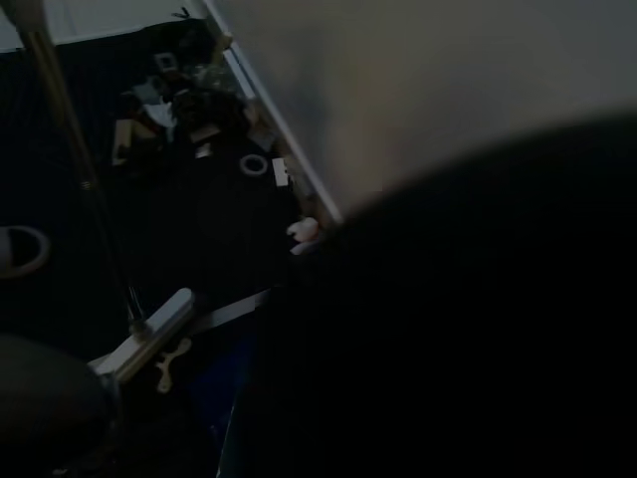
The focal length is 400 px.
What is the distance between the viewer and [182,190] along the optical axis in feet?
2.72

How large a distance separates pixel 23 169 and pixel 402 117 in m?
0.78

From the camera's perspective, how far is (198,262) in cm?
75.5

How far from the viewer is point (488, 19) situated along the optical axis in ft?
0.98

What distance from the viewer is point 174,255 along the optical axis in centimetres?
75.7

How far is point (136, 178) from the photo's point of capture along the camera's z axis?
82.6 centimetres

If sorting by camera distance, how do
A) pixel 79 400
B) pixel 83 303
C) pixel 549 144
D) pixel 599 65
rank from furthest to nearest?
pixel 83 303
pixel 79 400
pixel 599 65
pixel 549 144

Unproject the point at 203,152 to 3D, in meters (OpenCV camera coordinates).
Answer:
(-0.242, -0.174, 0.879)

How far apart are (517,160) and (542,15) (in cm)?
18.9

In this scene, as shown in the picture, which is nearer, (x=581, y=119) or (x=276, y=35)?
(x=581, y=119)

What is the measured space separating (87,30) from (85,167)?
0.86 metres

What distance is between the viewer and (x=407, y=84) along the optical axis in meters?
0.41

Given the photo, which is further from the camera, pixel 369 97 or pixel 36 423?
pixel 369 97

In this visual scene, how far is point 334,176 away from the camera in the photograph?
0.69m

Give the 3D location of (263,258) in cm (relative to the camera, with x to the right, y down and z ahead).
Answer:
(-9.8, 5.0, 77.0)

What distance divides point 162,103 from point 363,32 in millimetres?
617

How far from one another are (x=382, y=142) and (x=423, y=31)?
0.15 metres

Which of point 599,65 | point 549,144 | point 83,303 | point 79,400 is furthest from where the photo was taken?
point 83,303

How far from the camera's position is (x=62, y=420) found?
1.137ft

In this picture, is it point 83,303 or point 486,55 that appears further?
point 83,303

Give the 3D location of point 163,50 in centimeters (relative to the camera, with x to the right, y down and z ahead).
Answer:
(-37.7, -45.7, 100.6)

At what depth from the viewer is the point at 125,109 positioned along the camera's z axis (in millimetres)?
918

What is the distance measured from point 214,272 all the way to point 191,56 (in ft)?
1.94
